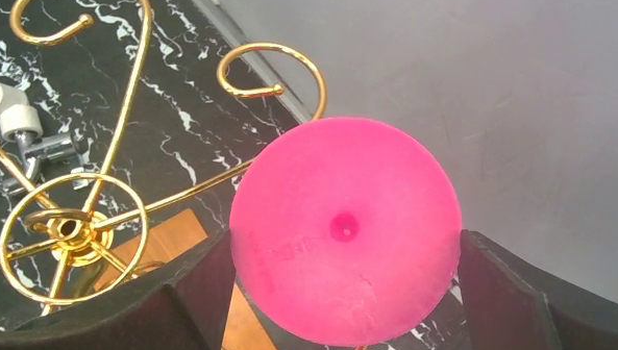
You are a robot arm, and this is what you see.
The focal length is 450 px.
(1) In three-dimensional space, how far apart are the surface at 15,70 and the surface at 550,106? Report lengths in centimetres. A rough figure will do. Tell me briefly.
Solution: Between the surface at 15,70 and the surface at 550,106, the distance is 61 centimetres.
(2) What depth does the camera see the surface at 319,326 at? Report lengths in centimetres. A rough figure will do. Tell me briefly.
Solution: The surface at 319,326 sits 13 centimetres from the camera.
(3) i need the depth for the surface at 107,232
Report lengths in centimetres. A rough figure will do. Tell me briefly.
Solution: Seen from the camera, the surface at 107,232 lies at a depth of 20 centimetres.
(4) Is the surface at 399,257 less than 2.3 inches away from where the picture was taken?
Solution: No.
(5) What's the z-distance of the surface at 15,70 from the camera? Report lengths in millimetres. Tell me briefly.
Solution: In this image, the depth of the surface at 15,70 is roughly 589 millimetres.
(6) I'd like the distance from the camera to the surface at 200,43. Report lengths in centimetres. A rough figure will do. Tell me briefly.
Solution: From the lens, the surface at 200,43 is about 63 centimetres away.
